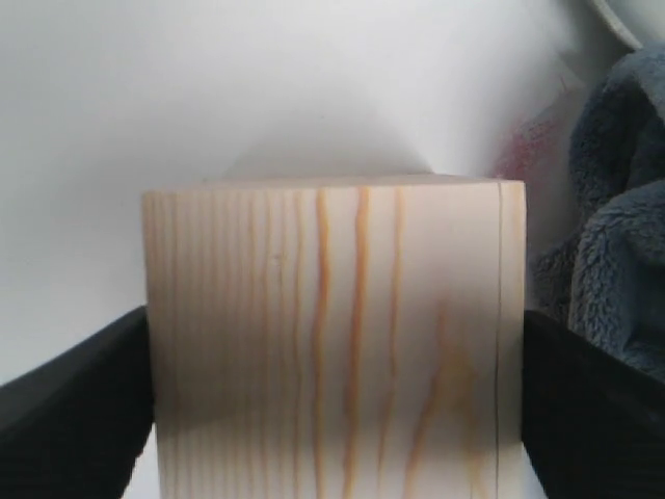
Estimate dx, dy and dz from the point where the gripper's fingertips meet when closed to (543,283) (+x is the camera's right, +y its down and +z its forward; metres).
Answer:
(0.077, -0.013, 0.071)

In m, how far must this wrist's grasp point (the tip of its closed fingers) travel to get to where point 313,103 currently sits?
0.097

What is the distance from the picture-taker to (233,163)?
180mm

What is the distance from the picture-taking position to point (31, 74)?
0.564 ft

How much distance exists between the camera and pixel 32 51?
17.1 centimetres

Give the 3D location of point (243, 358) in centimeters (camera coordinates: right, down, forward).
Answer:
(-1.7, 2.5, 9.8)

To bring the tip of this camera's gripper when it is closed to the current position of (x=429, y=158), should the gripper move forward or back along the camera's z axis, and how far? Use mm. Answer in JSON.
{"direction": "forward", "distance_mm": 63}

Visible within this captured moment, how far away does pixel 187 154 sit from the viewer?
7.04 inches

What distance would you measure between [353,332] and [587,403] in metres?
0.041

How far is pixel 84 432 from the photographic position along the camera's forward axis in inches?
3.29

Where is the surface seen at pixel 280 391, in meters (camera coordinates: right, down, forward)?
(-0.010, 0.031, 0.098)

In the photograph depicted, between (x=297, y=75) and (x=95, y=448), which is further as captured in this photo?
(x=297, y=75)

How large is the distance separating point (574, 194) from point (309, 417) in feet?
0.468

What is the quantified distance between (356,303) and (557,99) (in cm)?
12.9

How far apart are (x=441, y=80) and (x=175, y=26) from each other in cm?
9.2

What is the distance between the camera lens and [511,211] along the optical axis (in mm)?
98

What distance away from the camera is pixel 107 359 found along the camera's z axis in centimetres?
9.1

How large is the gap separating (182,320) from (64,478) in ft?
0.101

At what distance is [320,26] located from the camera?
6.86 inches

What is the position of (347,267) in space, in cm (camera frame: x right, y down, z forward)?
(0.3, 0.7, 9.7)

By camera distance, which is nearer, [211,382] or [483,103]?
[211,382]

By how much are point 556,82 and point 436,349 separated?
12.6cm

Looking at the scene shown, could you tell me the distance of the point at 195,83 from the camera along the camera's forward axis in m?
0.175

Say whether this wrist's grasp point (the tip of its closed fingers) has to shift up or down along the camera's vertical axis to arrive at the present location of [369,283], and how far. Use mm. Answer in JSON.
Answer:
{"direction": "up", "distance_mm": 23}

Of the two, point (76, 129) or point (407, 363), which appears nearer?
point (407, 363)
